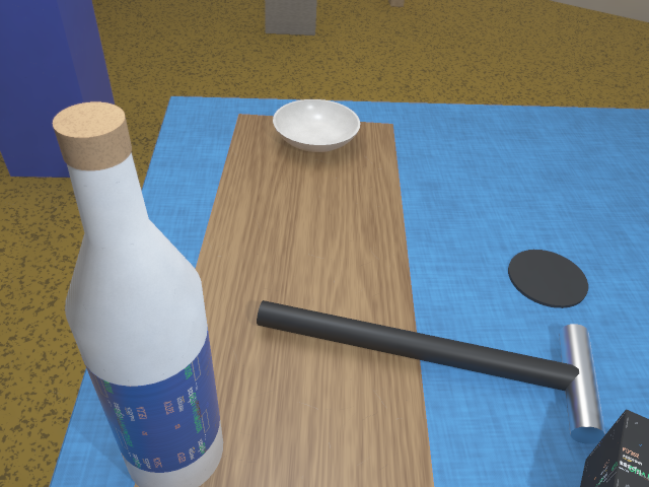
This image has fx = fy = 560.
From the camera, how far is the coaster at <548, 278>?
612 millimetres.
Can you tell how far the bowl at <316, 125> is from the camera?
814 millimetres.
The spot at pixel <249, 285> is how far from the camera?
583 millimetres.
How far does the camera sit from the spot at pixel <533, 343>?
550 millimetres.
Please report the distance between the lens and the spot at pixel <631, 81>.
2460 millimetres.
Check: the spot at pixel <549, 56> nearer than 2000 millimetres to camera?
No.
